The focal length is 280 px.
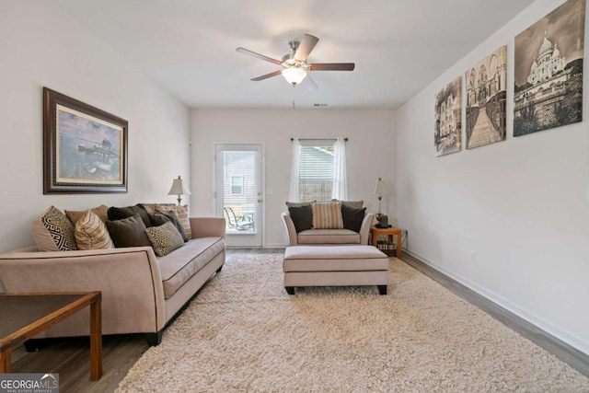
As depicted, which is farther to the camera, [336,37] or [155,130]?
[155,130]

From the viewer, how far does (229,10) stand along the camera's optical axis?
2404 millimetres

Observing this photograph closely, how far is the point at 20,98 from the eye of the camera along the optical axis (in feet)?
6.70

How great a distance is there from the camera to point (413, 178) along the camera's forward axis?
4.65 m

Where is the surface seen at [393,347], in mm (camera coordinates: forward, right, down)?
(1917, 683, 1043)

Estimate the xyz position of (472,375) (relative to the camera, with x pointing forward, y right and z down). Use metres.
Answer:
(1.62, 1.04, 1.05)

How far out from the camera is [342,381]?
5.20ft

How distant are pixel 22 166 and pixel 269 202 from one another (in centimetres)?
366

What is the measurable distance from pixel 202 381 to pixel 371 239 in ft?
12.1

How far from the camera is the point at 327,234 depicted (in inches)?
158

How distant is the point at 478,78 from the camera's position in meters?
2.97

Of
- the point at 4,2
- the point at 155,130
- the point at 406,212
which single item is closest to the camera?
the point at 4,2

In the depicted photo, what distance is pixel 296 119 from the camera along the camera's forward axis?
533cm

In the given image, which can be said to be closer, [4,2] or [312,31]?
[4,2]

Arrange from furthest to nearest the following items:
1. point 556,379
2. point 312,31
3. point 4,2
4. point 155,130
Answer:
point 155,130
point 312,31
point 4,2
point 556,379

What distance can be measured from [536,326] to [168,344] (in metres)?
2.84

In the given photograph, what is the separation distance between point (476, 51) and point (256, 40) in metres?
2.38

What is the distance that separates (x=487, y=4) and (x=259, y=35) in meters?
2.02

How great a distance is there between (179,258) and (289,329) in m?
1.17

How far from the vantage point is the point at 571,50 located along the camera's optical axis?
1.93 metres

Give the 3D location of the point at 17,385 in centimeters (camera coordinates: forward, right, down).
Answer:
(127, -127, 86)

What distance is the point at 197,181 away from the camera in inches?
212

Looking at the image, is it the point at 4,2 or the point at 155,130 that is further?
the point at 155,130
